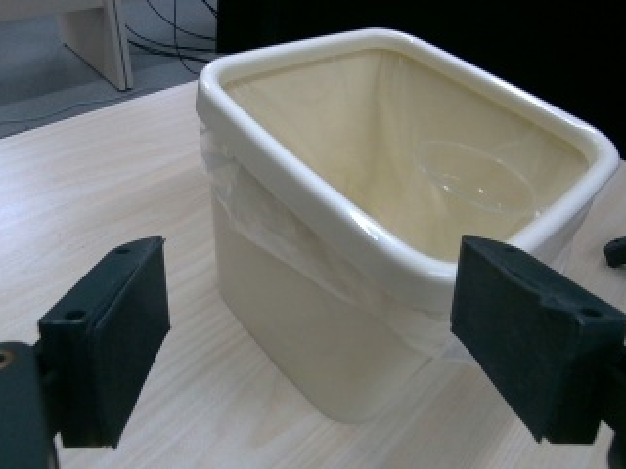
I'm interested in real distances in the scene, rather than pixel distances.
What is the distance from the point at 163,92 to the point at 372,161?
27.9 centimetres

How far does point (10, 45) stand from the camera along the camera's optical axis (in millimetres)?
1808

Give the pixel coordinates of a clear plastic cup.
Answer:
(474, 180)

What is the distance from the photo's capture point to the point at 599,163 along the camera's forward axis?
0.665 feet

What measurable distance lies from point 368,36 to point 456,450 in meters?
0.250

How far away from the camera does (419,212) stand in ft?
1.033

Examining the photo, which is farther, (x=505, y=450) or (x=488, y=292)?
(x=505, y=450)

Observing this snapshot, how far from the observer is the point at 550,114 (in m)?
0.228

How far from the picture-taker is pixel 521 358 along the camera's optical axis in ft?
0.262

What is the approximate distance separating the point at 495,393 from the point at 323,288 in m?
0.172

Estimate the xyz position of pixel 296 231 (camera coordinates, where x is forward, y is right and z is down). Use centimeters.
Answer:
(17.2, -0.7, -0.1)

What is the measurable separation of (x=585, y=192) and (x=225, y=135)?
0.498 feet

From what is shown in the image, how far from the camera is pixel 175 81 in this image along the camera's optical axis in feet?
5.815

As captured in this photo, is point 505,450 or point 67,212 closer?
point 505,450

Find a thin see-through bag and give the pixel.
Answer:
(257, 210)

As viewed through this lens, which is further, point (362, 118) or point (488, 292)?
point (362, 118)

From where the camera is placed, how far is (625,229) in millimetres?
421

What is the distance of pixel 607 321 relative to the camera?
6.7cm

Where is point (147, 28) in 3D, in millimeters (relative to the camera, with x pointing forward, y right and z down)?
(2088, -841, -1049)
